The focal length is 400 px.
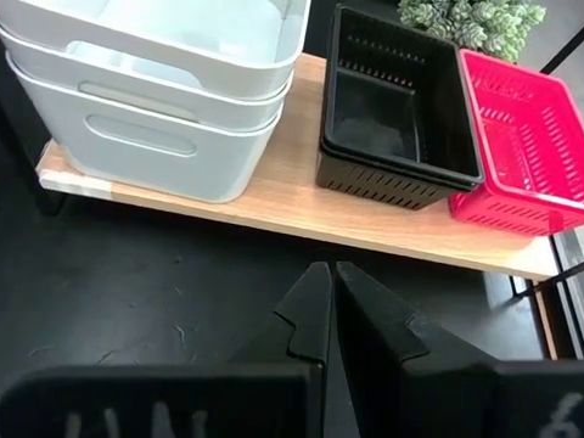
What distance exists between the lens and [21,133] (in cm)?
31.8

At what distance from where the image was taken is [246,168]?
24.4 cm

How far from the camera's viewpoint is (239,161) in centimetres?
23.3

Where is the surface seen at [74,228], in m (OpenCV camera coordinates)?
(-0.156, 0.007, 0.291)

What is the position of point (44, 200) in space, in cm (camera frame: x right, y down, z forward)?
(-17.0, -1.3, 27.9)

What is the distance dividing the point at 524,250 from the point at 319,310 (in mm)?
310

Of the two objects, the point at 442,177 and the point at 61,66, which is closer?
the point at 61,66

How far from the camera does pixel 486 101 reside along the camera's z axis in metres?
0.38

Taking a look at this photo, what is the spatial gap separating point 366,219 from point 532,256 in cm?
14.8

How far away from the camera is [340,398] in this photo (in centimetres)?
28.2

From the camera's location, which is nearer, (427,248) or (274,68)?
(274,68)

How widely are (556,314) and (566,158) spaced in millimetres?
140

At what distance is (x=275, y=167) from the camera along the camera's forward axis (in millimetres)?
306

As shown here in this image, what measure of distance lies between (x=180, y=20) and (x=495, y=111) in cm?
30.1

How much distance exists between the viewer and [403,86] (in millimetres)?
372

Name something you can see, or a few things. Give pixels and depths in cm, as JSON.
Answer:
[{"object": "light-wood shelf", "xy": [404, 237], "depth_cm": 29.9}, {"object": "red basket", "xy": [531, 145], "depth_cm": 37.6}]

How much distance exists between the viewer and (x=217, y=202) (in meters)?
0.28
